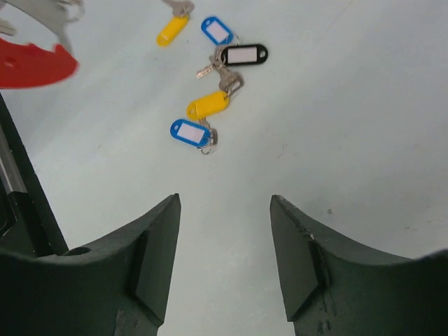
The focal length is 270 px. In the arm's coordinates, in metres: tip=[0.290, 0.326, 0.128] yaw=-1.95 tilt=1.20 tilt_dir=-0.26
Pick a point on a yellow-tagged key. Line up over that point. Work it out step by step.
Yellow-tagged key: at (213, 103)
Spot straight below the gripper: (263, 220)
Offset right in the picture ≈ -0.043 m
Offset up in the picture ≈ 0.119 m
Picture right, in the arm's axes = (cos(yaw), sin(yaw)) = (cos(-1.95), sin(-1.95)) = (-0.370, -0.929)
Picture up, in the arm's axes = (-sin(yaw), cos(yaw)) = (0.929, -0.370)
Move = offset right × picture right + offset up × picture up = -0.043 × (-0.370, -0.929) + 0.119 × (0.929, -0.370) = (0.126, -0.004) m
New position = tip + move = (0.290, 0.326) + (0.126, -0.004) = (0.416, 0.322) m
Distance to move = √(0.126² + (-0.004)²) = 0.126 m
Lined up to begin with (within 0.02 m)? 0.126 ≥ 0.02, so no
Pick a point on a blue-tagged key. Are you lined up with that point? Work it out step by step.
Blue-tagged key: at (213, 28)
Spot straight below the gripper: (263, 220)
Offset right in the picture ≈ -0.043 m
Offset up in the picture ≈ 0.213 m
Picture right, in the arm's axes = (cos(yaw), sin(yaw)) = (cos(-1.95), sin(-1.95)) = (-0.370, -0.929)
Picture up, in the arm's axes = (-sin(yaw), cos(yaw)) = (0.929, -0.370)
Move = offset right × picture right + offset up × picture up = -0.043 × (-0.370, -0.929) + 0.213 × (0.929, -0.370) = (0.214, -0.039) m
New position = tip + move = (0.290, 0.326) + (0.214, -0.039) = (0.504, 0.287) m
Distance to move = √(0.214² + (-0.039)²) = 0.218 m
Lined up (within 0.02 m)? 0.218 ≥ 0.02, so no
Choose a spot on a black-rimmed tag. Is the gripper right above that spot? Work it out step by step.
Black-rimmed tag: at (248, 54)
Spot straight below the gripper: (263, 220)
Offset right in the picture ≈ -0.004 m
Offset up in the picture ≈ 0.167 m
Picture right, in the arm's axes = (cos(yaw), sin(yaw)) = (cos(-1.95), sin(-1.95)) = (-0.370, -0.929)
Picture up, in the arm's axes = (-sin(yaw), cos(yaw)) = (0.929, -0.370)
Move = offset right × picture right + offset up × picture up = -0.004 × (-0.370, -0.929) + 0.167 × (0.929, -0.370) = (0.157, -0.058) m
New position = tip + move = (0.290, 0.326) + (0.157, -0.058) = (0.447, 0.268) m
Distance to move = √(0.157² + (-0.058)²) = 0.167 m
Lined up (within 0.02 m)? 0.167 ≥ 0.02, so no
